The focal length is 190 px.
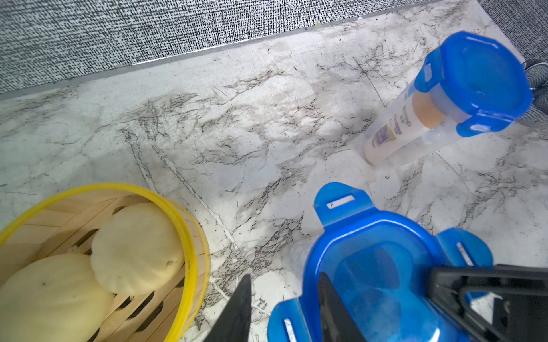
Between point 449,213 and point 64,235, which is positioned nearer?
point 64,235

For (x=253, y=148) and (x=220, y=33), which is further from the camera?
(x=220, y=33)

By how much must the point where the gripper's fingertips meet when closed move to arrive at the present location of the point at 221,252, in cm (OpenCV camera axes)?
(-6.7, 3.4, 12.6)

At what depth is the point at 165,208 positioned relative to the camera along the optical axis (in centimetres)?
16.8

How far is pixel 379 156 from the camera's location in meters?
0.259

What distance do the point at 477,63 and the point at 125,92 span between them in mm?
385

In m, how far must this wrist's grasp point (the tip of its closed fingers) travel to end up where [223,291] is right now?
0.149

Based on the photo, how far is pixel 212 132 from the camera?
258 mm

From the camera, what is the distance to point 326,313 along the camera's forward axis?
0.069 m

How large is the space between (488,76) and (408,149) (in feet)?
0.308

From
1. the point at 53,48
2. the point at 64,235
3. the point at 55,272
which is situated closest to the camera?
the point at 55,272

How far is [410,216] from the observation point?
10.42 inches

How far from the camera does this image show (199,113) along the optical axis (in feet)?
0.862

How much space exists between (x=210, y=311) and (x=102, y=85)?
30.1cm

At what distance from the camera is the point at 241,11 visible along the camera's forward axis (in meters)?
0.297

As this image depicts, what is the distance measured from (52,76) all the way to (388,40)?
51.7 cm

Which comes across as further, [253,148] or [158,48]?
[158,48]

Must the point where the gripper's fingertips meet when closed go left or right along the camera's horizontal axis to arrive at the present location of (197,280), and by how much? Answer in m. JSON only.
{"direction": "left", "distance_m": 0.072}

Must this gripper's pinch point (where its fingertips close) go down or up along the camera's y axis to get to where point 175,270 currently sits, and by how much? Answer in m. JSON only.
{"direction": "down", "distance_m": 0.030}

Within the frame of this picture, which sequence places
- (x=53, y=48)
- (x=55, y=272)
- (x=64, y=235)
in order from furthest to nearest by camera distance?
(x=53, y=48) → (x=64, y=235) → (x=55, y=272)

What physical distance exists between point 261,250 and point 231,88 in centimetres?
21.6

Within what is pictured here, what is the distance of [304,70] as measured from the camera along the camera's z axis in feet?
1.013

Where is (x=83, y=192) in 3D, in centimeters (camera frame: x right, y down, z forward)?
(-17.0, 1.5, 16.5)

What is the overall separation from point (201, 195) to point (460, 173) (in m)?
0.384

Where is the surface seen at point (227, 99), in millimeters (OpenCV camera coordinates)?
(-75, -100, 275)

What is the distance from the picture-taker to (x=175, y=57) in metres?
0.283

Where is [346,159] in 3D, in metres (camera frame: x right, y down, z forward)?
(0.095, -0.019, 0.275)
